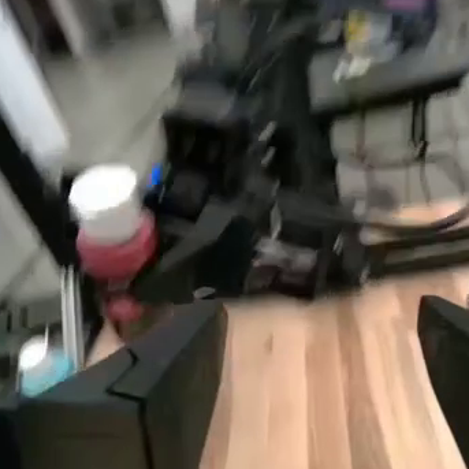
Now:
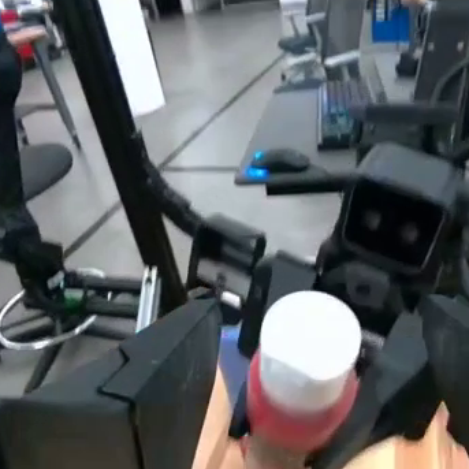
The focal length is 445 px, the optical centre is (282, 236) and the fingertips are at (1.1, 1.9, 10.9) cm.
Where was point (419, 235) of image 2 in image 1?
[219, 152]
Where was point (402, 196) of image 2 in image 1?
[195, 121]
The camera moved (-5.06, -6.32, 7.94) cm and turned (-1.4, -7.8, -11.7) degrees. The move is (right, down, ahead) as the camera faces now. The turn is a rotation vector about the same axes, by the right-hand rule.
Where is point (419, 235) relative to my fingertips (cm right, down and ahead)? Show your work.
Match in image 1: (219, 152)
Lens distortion: small
With the camera's turn undone = (219, 152) rotated by (1.4, 7.8, 11.7) degrees = (299, 137)
Disparity in x = 299 - 419 = -120 px
Pixels from centre = 299 - 282 = 17 px
Depth = (focal length * move right - pixels from centre * move ahead) / disparity = (445 * (-5.06) - 17 * 7.94) / (-120) = (-2251.7 - 134.98) / (-120) = -2386.68 / (-120) = 19.9 cm
Right of the camera = (x - centre x) * depth / focal length = (419 - 282) * 19.9 / 445 = 6.1 cm
Down from the camera = (y - centre y) * depth / focal length = (235 - 236) * 19.9 / 445 = 0.0 cm
Offset = (right, down, depth) - fingertips = (6.1, 0.0, 19.9) - (1.1, 1.9, 10.9) = (5.0, -1.9, 9.0) cm
Between the fingers? no
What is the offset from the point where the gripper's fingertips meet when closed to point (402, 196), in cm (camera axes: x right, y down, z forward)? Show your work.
Match in image 1: (195, 121)
Lens distortion: small
With the camera's turn undone = (195, 121) rotated by (1.4, 7.8, 11.7) degrees = (282, 102)
Disparity in x = 282 - 402 = -120 px
Pixels from centre = 282 - 282 = 0 px
Depth = (focal length * move right - pixels from centre * move ahead) / disparity = (445 * (-5.06) - 0 * 7.94) / (-120) = (-2251.7 - 0) / (-120) = -2251.7 / (-120) = 18.8 cm
Right of the camera = (x - centre x) * depth / focal length = (402 - 282) * 18.8 / 445 = 5.1 cm
Down from the camera = (y - centre y) * depth / focal length = (196 - 236) * 18.8 / 445 = -1.7 cm
Offset = (right, down, depth) - fingertips = (5.1, -1.7, 18.8) - (1.1, 1.9, 10.9) = (4.0, -3.6, 7.9) cm
Between the fingers? no
